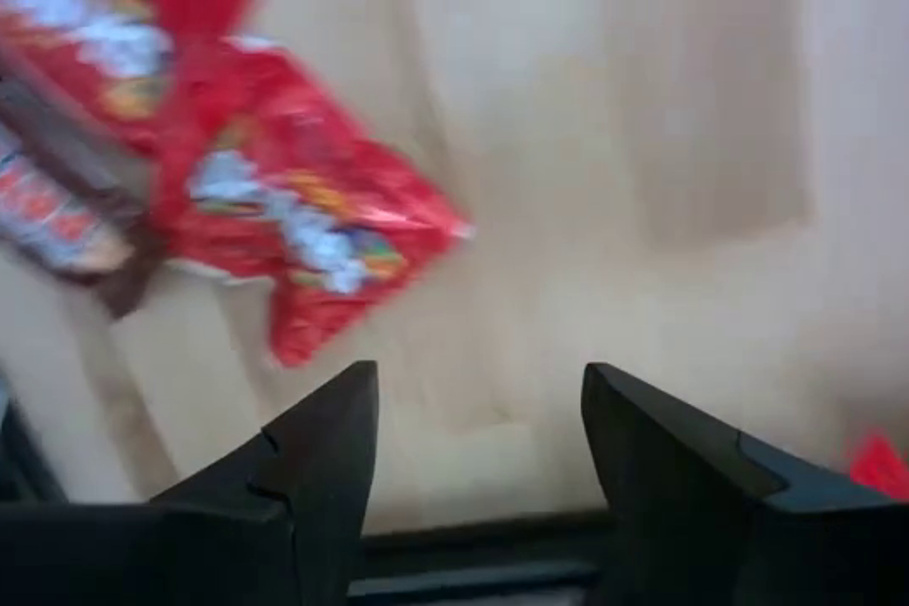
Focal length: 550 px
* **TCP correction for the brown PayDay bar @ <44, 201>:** Left: 12.5 cm, then up: 2.8 cm
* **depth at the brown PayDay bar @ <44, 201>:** 15.5 cm
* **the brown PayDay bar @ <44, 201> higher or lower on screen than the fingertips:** Higher
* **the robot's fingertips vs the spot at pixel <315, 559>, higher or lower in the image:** Higher
